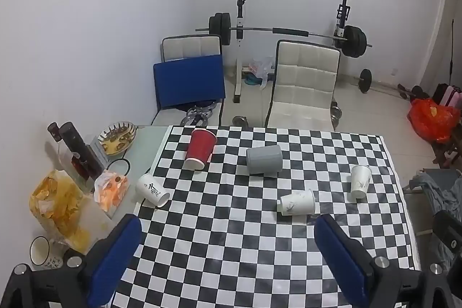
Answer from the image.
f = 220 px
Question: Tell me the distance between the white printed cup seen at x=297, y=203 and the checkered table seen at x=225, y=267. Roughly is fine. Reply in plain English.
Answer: Close to 0.25m.

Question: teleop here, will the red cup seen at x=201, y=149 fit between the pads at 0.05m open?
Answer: No

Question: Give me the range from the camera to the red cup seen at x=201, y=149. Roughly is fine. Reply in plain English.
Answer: The depth is 0.69m.

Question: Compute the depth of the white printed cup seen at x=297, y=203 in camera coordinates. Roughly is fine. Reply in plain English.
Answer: Roughly 0.56m from the viewpoint.

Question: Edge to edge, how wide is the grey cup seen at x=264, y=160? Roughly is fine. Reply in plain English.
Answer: Maybe 0.11m.

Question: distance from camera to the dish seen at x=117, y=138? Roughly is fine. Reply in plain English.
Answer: 0.82m or so.

